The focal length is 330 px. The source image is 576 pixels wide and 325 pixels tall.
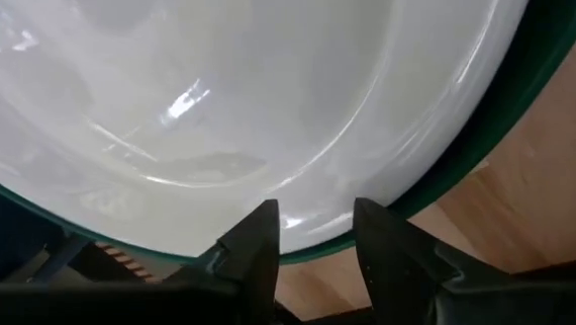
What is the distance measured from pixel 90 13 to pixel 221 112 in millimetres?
75

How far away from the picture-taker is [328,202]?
12.6 centimetres

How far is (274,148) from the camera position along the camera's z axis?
14.8 centimetres

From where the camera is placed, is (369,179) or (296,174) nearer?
(369,179)

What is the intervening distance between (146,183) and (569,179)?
0.20 m

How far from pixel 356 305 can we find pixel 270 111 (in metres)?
0.17

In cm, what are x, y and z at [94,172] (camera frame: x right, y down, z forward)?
(-10.1, 0.5, 17.0)

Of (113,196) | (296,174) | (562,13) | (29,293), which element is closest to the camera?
(29,293)

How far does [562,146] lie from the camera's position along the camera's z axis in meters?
0.14

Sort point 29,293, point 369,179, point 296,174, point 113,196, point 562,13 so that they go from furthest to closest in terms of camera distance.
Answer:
point 113,196 > point 296,174 > point 369,179 > point 562,13 > point 29,293

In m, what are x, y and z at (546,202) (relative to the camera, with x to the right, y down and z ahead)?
(0.123, 0.019, 0.156)

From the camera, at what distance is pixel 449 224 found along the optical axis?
0.585 ft

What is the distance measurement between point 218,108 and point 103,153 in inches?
2.73

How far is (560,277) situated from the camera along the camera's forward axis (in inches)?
6.73

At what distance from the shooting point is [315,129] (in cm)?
13.8

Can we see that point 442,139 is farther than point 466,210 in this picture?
No

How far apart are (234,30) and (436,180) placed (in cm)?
9.8

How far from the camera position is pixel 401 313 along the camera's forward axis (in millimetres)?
76

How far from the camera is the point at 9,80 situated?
0.522ft

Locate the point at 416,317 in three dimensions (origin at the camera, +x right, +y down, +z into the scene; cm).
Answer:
(2.7, 3.2, 6.9)

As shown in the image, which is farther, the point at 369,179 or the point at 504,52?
the point at 369,179

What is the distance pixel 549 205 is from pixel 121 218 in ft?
0.69

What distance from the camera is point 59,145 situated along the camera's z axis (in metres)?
0.17
